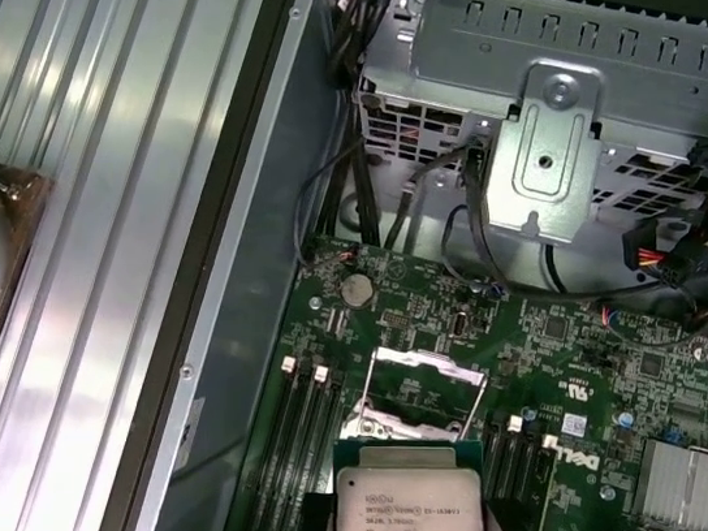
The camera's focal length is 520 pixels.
the cover seen at (428, 366) depth estimate: 12 in.
the spot at (82, 337) depth from viewpoint: 12 in.
the spot at (639, 331) z-depth: 12 in.
